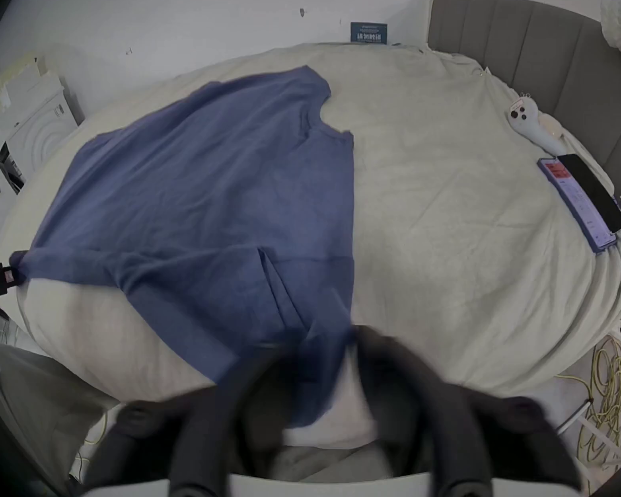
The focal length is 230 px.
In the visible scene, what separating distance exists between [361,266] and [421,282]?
0.046 meters

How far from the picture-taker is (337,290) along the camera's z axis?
15.4 centimetres

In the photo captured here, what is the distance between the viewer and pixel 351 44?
2.263 feet

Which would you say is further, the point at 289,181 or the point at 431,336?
the point at 289,181

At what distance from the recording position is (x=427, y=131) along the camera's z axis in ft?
0.777

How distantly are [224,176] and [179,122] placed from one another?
0.213 m

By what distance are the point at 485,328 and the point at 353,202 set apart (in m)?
0.148

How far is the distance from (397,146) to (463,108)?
192 mm

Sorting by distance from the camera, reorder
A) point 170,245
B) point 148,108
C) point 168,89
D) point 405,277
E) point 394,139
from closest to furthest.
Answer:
1. point 405,277
2. point 170,245
3. point 394,139
4. point 148,108
5. point 168,89

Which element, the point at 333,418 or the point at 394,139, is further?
the point at 394,139

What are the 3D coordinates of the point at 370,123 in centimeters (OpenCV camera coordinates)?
(7.5, -16.1, 25.5)

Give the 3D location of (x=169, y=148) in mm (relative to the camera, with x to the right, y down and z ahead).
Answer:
(-218, -145, 280)

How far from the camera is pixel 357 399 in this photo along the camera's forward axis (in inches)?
4.91

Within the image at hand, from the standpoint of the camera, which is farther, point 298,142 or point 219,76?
point 219,76

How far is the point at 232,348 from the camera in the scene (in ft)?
0.477

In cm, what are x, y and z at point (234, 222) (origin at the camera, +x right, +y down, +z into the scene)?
(-7.0, -2.3, 19.9)

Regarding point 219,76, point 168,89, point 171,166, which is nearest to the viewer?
point 171,166

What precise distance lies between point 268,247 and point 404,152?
0.579ft

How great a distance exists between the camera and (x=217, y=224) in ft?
0.653

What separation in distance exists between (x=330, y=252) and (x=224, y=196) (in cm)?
12.3

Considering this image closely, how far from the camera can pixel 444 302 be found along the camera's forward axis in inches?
5.48

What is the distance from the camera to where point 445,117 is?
0.828ft

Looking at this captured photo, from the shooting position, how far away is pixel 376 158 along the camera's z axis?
21.8 cm
